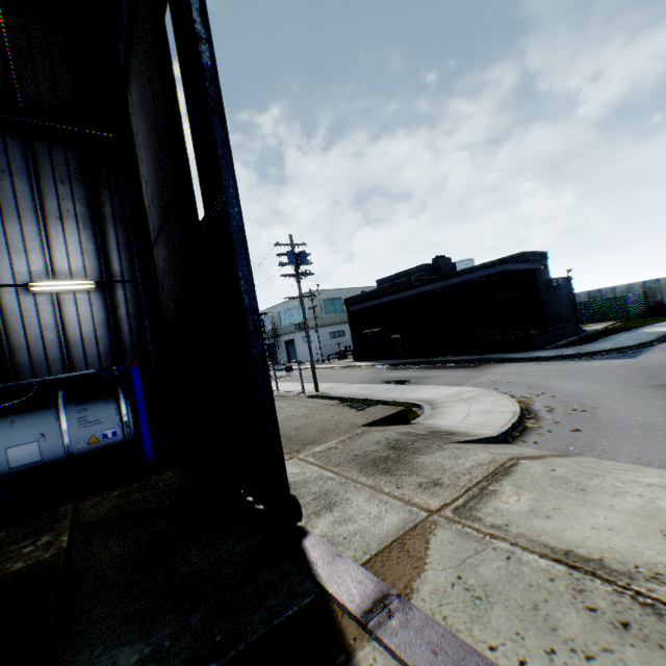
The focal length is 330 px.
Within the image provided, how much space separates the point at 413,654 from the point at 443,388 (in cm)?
1334

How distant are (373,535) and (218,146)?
588 cm

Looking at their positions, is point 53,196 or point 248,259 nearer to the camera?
point 248,259

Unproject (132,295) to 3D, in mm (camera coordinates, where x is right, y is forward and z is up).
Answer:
(-7510, 12484, 1424)

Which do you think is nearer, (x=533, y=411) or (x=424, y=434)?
(x=424, y=434)

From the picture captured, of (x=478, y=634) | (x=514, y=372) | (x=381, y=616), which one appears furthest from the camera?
(x=514, y=372)

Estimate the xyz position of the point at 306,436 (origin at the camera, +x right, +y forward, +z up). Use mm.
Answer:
(-776, 9734, -3027)

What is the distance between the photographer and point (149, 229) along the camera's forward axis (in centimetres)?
942

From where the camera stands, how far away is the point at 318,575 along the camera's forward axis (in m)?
3.85

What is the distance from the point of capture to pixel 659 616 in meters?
2.76

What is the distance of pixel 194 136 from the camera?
5.77 meters

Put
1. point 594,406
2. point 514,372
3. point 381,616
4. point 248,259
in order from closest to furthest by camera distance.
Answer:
point 381,616
point 248,259
point 594,406
point 514,372

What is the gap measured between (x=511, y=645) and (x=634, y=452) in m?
6.39

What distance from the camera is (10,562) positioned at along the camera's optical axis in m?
5.48

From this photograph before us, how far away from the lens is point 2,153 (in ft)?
32.9

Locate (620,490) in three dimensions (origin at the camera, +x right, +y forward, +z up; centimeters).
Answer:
(393, 455, -215)

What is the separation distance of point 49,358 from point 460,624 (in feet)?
44.8

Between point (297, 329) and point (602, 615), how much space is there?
4720 centimetres

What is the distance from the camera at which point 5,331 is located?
10.5 m

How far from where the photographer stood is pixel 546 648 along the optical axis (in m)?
2.66

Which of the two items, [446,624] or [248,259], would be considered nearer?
[446,624]

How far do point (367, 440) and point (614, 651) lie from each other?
19.7ft

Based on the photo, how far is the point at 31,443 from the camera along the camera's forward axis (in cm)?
825
